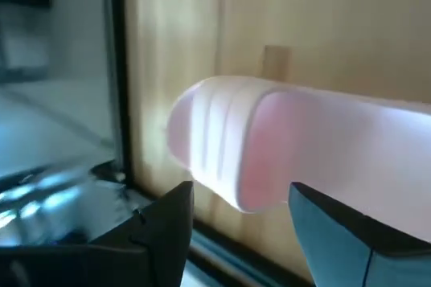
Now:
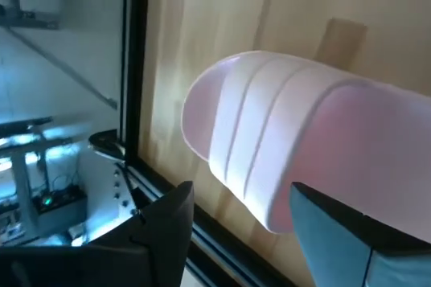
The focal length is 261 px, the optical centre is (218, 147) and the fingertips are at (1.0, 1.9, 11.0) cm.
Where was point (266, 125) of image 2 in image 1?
[225, 130]
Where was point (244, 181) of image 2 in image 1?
[217, 175]
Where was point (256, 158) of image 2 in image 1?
[223, 156]
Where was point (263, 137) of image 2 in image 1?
[224, 141]
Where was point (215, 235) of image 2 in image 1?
[210, 236]
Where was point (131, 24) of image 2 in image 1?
[116, 69]
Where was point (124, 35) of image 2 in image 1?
[111, 79]
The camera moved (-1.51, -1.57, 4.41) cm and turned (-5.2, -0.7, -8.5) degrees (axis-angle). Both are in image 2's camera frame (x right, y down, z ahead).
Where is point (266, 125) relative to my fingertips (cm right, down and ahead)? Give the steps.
Match in image 1: (225, 130)
Lens distortion: small
Without the rotation = (225, 130) rotated by (5.2, 0.7, 8.5) degrees = (232, 108)
Shift in x = 232 − 266 = -34 px
Pixels from centre = 232 − 218 = 14 px
Depth = (focal length × move right − pixels from centre × move ahead) ÷ shift = (261 × (-1.51) − 14 × 4.41) ÷ (-34) = (-394.11 − 61.74) ÷ (-34) = -455.85 ÷ (-34) = 13.4 cm
Right of the camera = (x − centre x) × depth ÷ focal length = (266 − 218) × 13.4 ÷ 261 = 2.5 cm
Down from the camera = (y − centre y) × depth ÷ focal length = (125 − 147) × 13.4 ÷ 261 = -1.1 cm
Offset = (right, down, depth) − fingertips = (2.5, -1.1, 13.4) − (1.0, 1.9, 11.0) = (1.5, -3.0, 2.4) cm
Between the fingers? no
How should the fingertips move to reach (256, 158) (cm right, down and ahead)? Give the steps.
Match in image 1: (223, 156)
Lens distortion: small
Without the rotation = (223, 156) rotated by (5.2, 0.7, 8.5) degrees = (227, 133)
Shift in x = 227 − 256 = -29 px
Pixels from centre = 227 − 218 = 9 px
Depth = (focal length × move right − pixels from centre × move ahead) ÷ shift = (261 × (-1.51) − 9 × 4.41) ÷ (-29) = (-394.11 − 39.69) ÷ (-29) = -433.8 ÷ (-29) = 15.0 cm
Right of the camera = (x − centre x) × depth ÷ focal length = (256 − 218) × 15.0 ÷ 261 = 2.2 cm
Down from the camera = (y − centre y) × depth ÷ focal length = (158 − 147) × 15.0 ÷ 261 = 0.6 cm
Offset = (right, down, depth) − fingertips = (2.2, 0.6, 15.0) − (1.0, 1.9, 11.0) = (1.2, -1.3, 4.0) cm
Between the fingers? no
